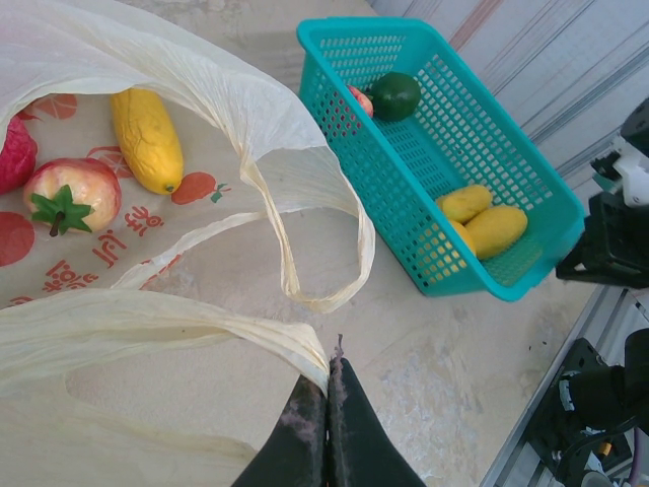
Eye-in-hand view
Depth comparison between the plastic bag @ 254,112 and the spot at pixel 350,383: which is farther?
The plastic bag @ 254,112
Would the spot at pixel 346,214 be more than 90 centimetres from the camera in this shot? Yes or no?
No
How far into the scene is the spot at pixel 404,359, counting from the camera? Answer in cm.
About 39.3 centimetres
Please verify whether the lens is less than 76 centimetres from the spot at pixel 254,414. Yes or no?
Yes
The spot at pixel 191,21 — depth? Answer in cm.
About 48.9 centimetres
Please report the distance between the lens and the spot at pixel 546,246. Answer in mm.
About 433 millimetres
